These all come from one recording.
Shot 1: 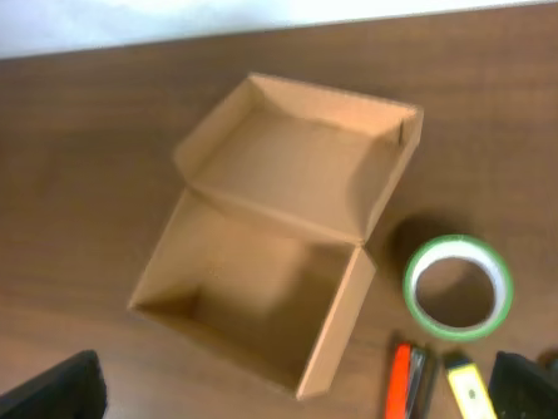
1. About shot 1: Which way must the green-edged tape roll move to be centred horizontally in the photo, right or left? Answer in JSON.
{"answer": "left"}
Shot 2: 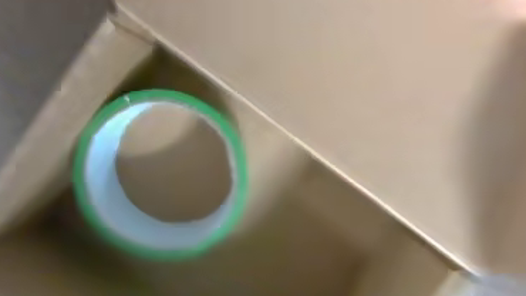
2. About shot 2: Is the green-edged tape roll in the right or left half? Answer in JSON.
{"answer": "left"}
